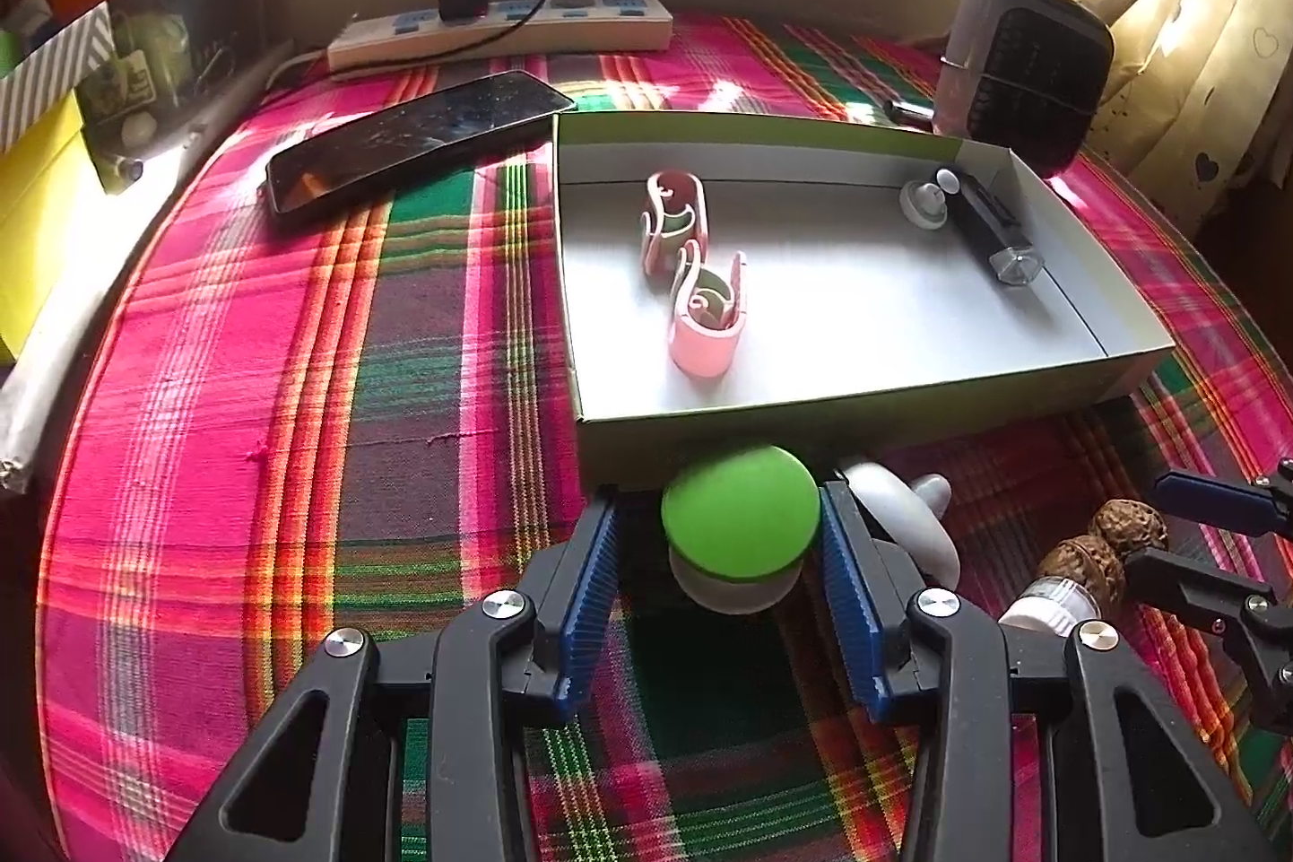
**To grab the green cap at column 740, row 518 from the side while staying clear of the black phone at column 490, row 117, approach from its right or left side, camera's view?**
right

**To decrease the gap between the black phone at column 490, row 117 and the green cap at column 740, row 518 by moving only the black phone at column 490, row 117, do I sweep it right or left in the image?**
right

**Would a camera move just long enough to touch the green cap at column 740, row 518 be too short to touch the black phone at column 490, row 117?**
yes

